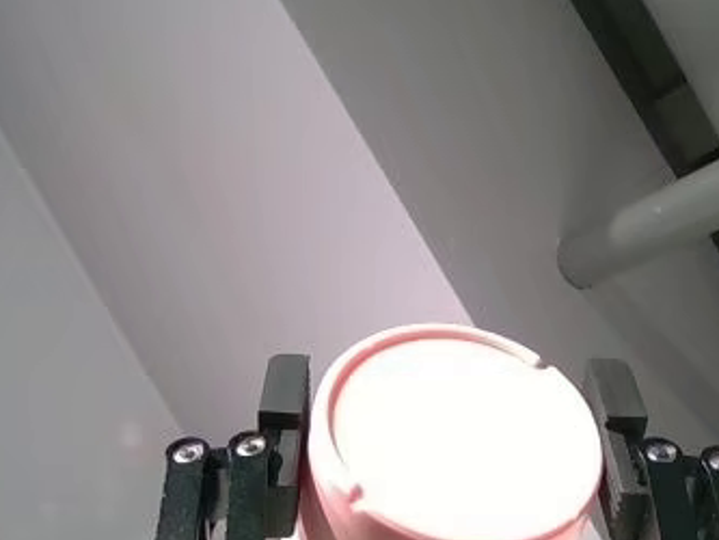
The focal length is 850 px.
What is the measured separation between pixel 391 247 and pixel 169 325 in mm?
361

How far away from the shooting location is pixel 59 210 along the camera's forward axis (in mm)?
982

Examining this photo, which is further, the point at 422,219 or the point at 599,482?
the point at 422,219

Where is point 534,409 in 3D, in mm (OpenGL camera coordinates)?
(33, -26, -160)

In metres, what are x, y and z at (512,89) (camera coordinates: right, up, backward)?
(0.139, 0.163, -0.768)

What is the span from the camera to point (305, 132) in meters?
0.67

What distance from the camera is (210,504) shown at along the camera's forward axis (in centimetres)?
14.3

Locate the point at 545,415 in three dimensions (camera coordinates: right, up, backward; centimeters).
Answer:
(3.5, -2.7, -15.9)

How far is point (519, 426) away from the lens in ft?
0.51

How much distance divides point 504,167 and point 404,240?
0.14m

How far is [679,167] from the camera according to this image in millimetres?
896

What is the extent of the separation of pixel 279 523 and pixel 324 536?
0.041 feet

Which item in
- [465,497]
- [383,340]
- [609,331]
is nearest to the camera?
[465,497]

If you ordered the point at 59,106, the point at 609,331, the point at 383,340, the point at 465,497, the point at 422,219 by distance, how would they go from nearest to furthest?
the point at 465,497, the point at 383,340, the point at 422,219, the point at 609,331, the point at 59,106

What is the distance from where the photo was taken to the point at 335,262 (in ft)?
2.31

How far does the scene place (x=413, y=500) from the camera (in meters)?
0.14

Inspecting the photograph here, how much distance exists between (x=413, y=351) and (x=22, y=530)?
2.946 feet

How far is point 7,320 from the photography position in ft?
3.13

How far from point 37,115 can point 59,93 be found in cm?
5.8

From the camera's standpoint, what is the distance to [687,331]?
798mm

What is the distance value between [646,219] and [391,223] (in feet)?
0.65

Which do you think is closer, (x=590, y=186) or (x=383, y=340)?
(x=383, y=340)
